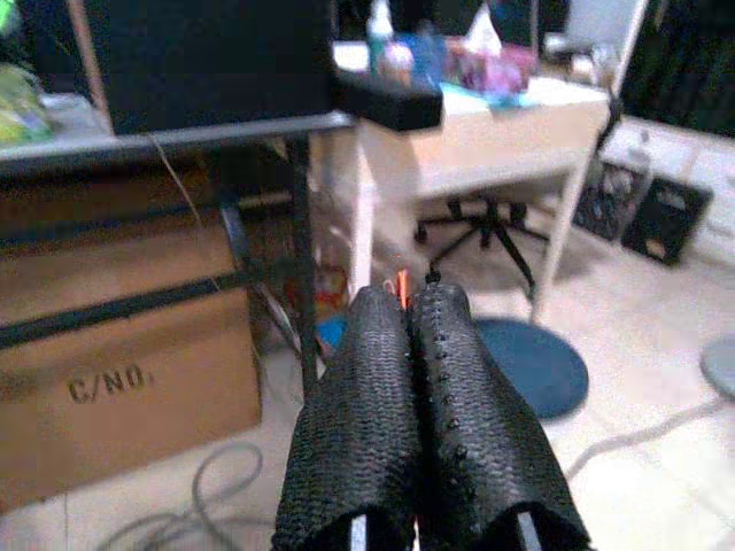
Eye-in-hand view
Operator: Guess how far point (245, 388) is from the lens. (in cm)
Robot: 97.2
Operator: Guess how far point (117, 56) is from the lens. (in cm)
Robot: 47.4
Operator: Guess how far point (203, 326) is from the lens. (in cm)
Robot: 84.5
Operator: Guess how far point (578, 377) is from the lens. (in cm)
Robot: 78.6
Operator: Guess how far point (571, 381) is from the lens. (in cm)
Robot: 77.4
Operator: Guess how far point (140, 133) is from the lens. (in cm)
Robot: 51.9
